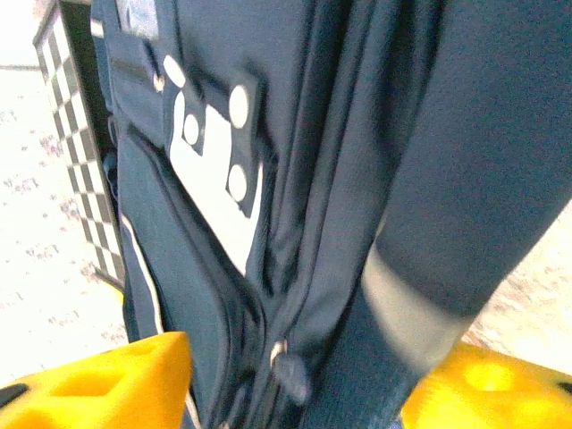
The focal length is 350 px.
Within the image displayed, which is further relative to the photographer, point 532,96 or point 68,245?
point 68,245

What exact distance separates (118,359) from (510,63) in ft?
0.318

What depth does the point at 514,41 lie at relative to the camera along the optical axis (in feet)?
0.202

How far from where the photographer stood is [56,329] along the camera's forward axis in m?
0.561

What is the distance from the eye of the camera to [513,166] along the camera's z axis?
6.5 cm

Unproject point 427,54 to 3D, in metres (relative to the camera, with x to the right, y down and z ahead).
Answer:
(0.033, -0.038, 0.081)

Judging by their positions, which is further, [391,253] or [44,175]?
[44,175]

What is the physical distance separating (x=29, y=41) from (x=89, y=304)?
42.8 cm

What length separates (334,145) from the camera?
100 millimetres

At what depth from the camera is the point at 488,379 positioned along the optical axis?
0.072 m

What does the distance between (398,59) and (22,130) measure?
686mm

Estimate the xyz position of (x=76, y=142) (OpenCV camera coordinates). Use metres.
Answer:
(-0.278, -0.096, 0.456)

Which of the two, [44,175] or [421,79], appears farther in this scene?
[44,175]

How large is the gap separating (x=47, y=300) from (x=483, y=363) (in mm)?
659

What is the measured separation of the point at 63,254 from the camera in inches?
22.94

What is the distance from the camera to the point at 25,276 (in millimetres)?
547

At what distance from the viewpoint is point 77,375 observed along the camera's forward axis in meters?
0.070

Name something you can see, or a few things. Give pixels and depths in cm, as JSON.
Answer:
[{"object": "checkerboard", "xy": [71, 107], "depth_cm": 43.1}]
